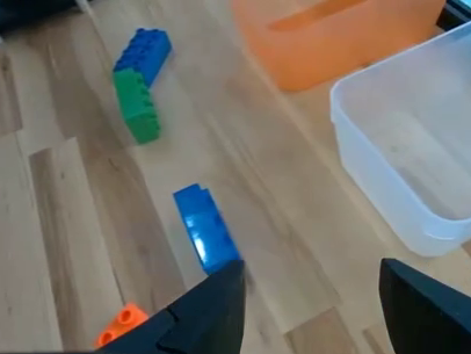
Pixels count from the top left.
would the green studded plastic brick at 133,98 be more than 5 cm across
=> Nope
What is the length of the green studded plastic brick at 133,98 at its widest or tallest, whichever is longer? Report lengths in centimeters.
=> 6.9
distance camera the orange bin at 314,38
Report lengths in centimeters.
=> 30.0
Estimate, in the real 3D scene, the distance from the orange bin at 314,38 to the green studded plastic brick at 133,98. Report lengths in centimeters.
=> 15.8
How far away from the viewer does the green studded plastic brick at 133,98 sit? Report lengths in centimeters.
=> 31.5
